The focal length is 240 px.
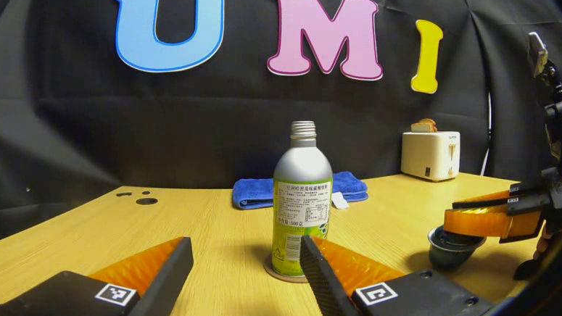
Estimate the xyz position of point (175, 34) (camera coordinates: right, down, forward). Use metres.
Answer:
(-0.268, -0.363, 0.475)

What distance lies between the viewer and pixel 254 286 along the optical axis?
23.6 cm

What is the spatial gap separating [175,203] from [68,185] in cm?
37.6

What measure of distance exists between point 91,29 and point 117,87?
0.253 meters

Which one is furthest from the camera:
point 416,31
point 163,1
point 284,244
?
point 416,31

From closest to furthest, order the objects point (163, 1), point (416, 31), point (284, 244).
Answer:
point (284, 244), point (163, 1), point (416, 31)

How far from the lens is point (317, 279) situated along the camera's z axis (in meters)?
0.111

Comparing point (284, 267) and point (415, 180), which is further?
point (415, 180)

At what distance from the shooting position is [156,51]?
472 millimetres

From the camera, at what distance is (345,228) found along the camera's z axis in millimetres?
412

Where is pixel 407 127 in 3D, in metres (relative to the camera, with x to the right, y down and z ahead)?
(0.450, -0.107, 0.724)

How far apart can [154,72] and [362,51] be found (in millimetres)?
609

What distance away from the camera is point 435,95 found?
0.719 m

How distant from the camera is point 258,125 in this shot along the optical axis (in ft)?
1.979

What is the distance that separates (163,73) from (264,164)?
389mm

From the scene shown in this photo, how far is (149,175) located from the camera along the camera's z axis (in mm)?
571

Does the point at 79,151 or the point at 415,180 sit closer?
the point at 79,151

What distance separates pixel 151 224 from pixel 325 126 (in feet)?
1.742

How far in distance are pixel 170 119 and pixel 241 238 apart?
38.8 centimetres

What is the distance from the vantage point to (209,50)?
0.501 m

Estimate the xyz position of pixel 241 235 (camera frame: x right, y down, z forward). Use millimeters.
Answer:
(-63, 152, 371)

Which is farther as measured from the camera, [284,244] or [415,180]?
[415,180]

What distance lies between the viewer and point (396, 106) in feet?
2.273
